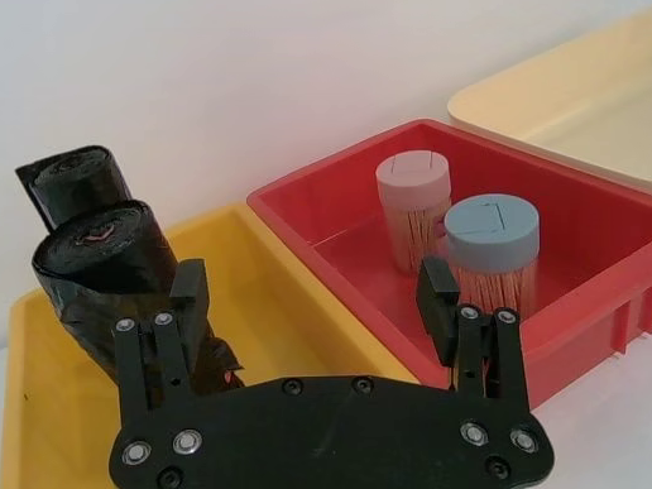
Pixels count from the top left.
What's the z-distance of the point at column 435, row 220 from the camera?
It's about 359 mm away.
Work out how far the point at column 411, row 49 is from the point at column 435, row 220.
I get 232 mm.
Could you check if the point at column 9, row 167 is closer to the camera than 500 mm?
yes
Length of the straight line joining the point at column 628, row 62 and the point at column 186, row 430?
Just about 691 mm.
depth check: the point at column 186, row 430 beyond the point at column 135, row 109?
no
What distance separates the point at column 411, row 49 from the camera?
Depth: 504 mm.
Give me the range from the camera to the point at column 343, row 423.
Approximately 112 mm.
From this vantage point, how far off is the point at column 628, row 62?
The camera is 608 mm from the point at column 628, row 62.
